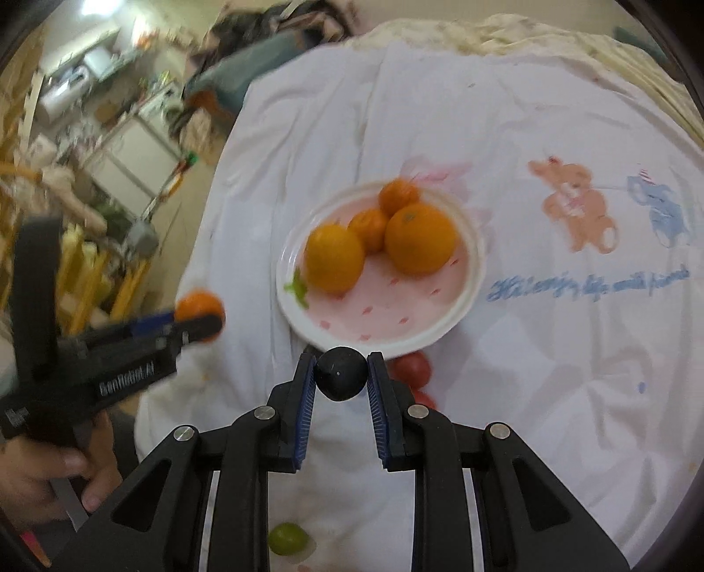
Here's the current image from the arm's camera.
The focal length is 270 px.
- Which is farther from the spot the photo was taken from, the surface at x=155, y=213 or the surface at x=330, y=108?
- the surface at x=155, y=213
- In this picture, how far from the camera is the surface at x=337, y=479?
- roughly 17.7 centimeters
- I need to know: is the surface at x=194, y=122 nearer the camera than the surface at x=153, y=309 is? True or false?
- true
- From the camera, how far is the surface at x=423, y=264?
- roughly 22.1 centimeters
